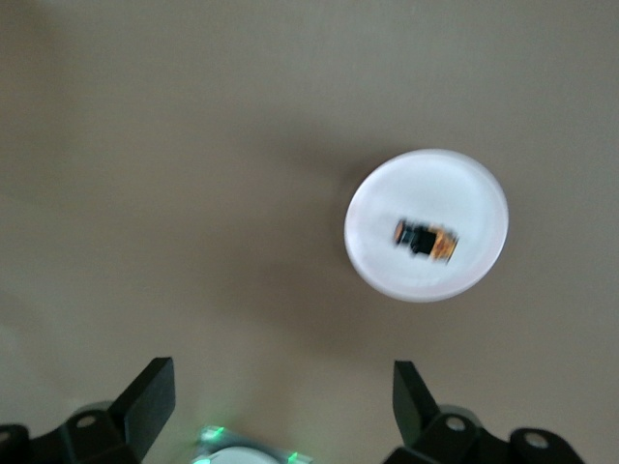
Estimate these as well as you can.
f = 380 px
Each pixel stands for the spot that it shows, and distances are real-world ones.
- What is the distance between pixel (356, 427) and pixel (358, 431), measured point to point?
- Around 0.8 centimeters.
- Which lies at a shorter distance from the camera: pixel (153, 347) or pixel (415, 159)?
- It looks like pixel (415, 159) is nearer.
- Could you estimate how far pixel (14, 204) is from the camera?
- Estimated at 52.4 centimeters.
